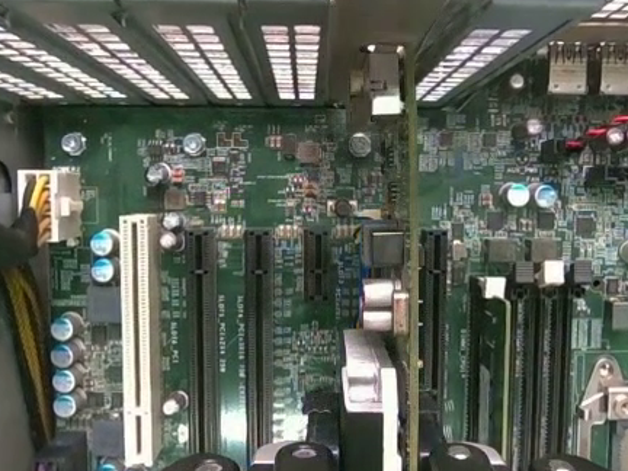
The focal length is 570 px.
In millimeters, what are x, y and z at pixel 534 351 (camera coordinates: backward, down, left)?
(-206, 42, -81)

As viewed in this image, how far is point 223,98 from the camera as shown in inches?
7.45

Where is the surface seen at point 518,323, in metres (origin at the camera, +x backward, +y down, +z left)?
(-0.206, 0.032, -0.075)

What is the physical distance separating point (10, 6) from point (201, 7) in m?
0.032

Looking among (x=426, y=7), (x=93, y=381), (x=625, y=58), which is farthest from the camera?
(x=93, y=381)

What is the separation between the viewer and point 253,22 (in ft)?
0.352

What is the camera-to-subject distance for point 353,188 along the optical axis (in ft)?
0.675

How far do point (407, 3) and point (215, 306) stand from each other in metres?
0.135

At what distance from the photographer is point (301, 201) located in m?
0.206

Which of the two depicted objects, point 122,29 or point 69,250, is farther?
point 69,250

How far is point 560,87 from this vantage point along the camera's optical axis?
0.619 ft

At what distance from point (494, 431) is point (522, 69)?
0.126 m

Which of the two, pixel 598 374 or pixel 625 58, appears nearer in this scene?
pixel 625 58

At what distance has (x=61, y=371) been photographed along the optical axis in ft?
0.659

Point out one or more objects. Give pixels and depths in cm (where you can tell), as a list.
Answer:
- gpu (410, 258)
- green motherboard (279, 183): 20.5 cm

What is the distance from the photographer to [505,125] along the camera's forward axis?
0.205 m

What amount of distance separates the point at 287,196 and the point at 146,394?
84 millimetres

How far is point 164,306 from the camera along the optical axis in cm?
20.7
